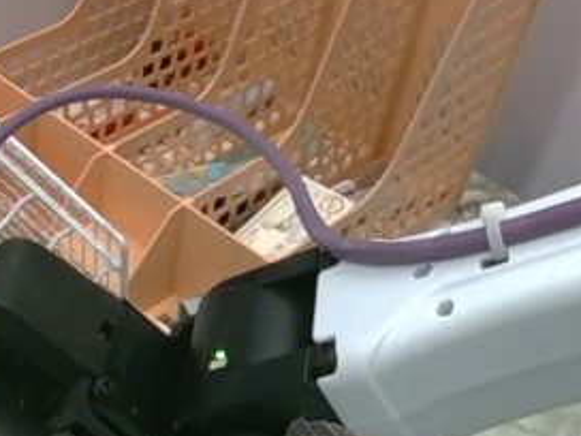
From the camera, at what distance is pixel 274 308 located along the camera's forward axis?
329 mm

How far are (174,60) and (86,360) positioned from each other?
0.541 metres

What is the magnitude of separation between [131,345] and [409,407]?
102 millimetres

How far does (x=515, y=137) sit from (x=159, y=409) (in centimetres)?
63.3

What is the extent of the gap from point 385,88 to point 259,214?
6.41 inches

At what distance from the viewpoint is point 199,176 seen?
746 millimetres

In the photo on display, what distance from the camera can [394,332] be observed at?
0.959 ft

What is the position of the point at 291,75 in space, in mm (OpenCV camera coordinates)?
(-3, -120, 831)

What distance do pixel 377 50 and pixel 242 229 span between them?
0.565 ft

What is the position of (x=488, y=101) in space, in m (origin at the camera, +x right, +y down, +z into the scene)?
(0.140, -0.083, 0.753)

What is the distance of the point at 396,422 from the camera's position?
30.3 cm

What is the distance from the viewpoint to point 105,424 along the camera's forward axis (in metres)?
0.320

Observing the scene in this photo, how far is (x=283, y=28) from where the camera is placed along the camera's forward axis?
30.82 inches

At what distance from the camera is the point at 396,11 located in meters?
0.741

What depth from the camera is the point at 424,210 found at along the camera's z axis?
783 millimetres

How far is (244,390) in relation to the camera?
30.8 centimetres

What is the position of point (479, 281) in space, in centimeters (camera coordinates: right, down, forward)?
(5.3, 1.9, 29.0)
